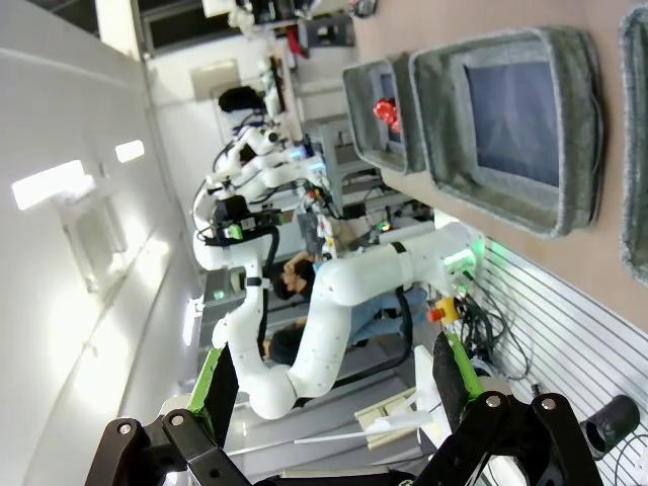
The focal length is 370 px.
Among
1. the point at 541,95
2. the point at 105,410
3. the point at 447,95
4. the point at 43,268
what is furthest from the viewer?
the point at 105,410

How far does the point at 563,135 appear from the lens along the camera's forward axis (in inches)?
11.11

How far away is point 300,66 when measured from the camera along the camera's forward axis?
5.206 m

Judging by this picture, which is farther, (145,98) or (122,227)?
(145,98)

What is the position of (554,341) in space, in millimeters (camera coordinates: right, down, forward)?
(473, 184, 638)

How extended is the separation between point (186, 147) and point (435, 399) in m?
5.947

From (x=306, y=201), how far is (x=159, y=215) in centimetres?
287.7

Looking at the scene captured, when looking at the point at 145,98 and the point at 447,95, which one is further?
the point at 145,98

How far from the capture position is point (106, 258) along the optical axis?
9.206 ft

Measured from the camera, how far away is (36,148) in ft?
6.501

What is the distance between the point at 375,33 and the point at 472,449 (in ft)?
2.873

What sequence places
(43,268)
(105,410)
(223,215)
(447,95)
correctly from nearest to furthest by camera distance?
(447,95), (223,215), (43,268), (105,410)

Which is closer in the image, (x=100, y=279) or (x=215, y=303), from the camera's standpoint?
(x=100, y=279)

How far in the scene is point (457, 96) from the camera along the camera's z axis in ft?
1.719

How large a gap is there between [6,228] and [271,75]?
1900 millimetres

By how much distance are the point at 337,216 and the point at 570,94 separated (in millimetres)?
2119

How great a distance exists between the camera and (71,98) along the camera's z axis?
2588mm

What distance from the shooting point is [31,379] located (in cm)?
145.6

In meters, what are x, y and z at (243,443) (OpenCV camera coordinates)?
(-0.874, 2.130, 3.668)

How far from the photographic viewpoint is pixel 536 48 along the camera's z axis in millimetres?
332

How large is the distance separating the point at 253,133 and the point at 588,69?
217.9 centimetres

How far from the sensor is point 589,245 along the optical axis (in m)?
0.360

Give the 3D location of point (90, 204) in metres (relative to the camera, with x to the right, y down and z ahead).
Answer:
(-1.971, -0.405, 2.711)
